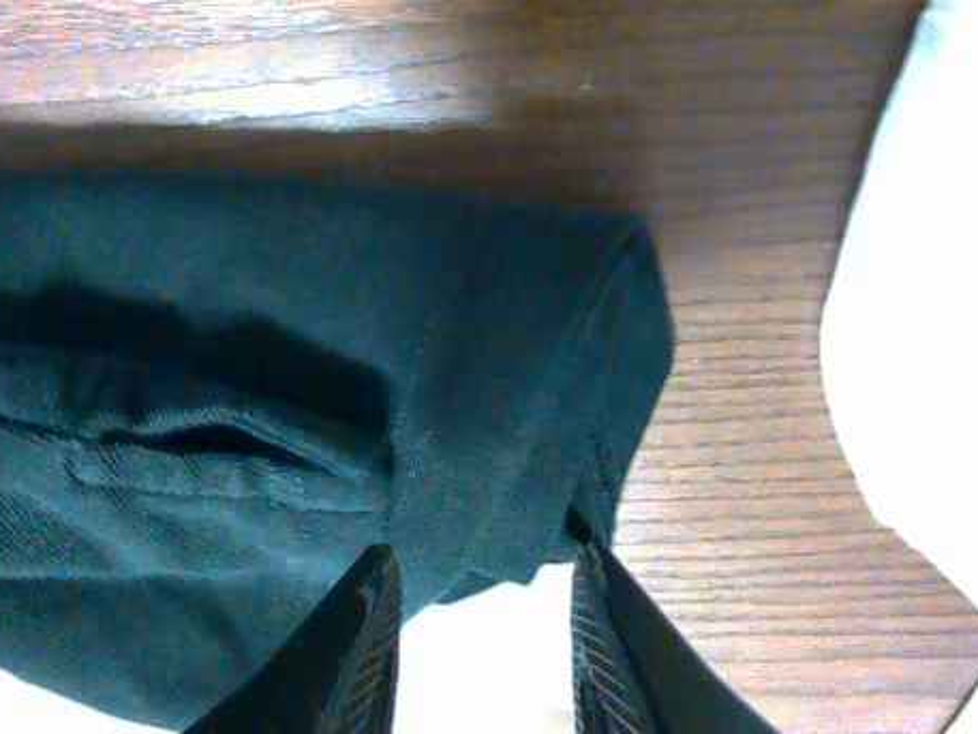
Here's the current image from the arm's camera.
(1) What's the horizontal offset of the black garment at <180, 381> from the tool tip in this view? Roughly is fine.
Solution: 5cm left
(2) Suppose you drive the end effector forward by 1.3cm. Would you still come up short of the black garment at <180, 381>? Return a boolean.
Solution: true
